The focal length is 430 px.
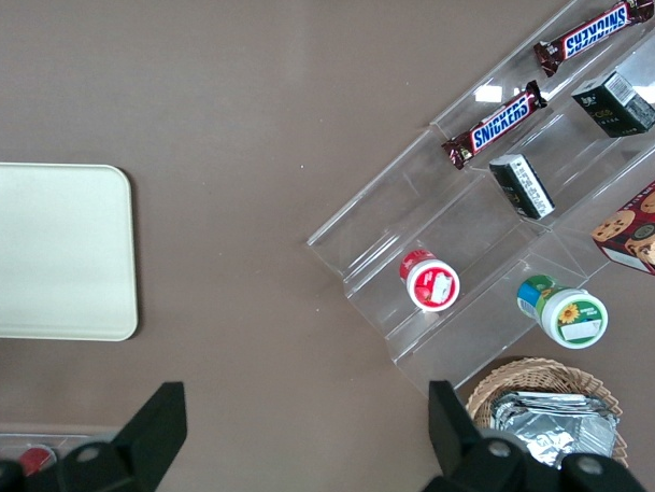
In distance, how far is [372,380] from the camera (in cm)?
63.8

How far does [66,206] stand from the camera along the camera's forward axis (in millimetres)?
612

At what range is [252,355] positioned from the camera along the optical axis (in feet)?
2.105

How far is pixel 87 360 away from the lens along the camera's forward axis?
2.159 feet

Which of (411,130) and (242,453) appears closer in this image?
(411,130)

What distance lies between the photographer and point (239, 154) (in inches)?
23.12

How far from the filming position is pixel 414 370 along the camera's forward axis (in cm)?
54.0

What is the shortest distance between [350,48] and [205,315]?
1.389 feet

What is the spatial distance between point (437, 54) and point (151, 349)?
58.1 cm

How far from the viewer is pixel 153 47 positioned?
0.568m

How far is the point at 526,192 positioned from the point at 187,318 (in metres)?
0.483

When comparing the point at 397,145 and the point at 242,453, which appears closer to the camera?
the point at 397,145

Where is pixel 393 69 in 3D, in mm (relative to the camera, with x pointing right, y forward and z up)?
(87, 559, 233)

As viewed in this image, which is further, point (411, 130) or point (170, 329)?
point (170, 329)

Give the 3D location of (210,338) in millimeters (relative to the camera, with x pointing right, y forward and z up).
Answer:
(-173, 639, -137)

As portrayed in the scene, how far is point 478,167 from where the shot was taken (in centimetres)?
56.3

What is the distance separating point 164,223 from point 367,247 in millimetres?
289

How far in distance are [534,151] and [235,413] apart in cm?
57.4

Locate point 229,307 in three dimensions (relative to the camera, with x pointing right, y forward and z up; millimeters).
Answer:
(-143, 628, -90)

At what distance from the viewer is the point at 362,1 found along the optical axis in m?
0.544

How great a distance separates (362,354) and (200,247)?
28.3 cm
